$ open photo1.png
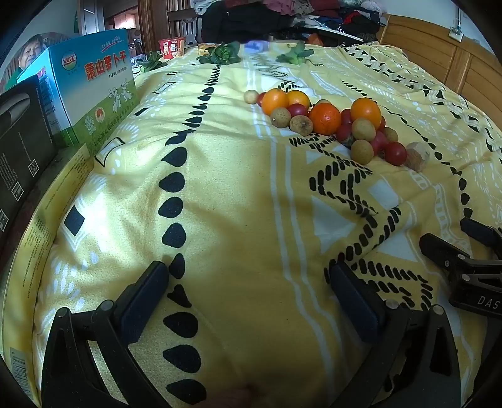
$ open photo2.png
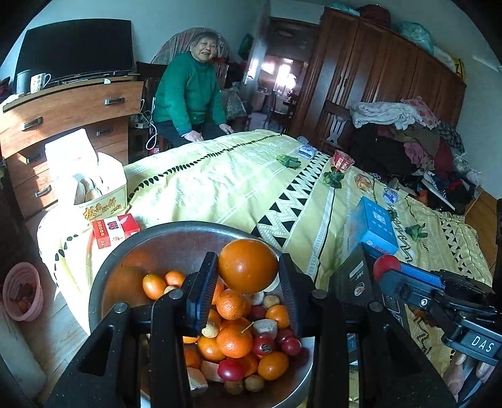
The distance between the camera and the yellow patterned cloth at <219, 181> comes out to 56.8 cm.
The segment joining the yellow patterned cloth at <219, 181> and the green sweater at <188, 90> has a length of 81.3 cm.
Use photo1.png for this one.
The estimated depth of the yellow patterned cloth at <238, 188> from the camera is 12.1 cm.
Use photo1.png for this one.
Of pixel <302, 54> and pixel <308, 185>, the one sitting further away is pixel <302, 54>.
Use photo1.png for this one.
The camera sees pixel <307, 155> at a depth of 12.5 cm.
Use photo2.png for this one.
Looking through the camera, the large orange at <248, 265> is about 10.2 cm away.
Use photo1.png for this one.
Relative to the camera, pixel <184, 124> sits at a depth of 17.8 cm.
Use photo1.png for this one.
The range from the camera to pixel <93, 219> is 10.2 cm.
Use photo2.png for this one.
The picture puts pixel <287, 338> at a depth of 19.7 cm.
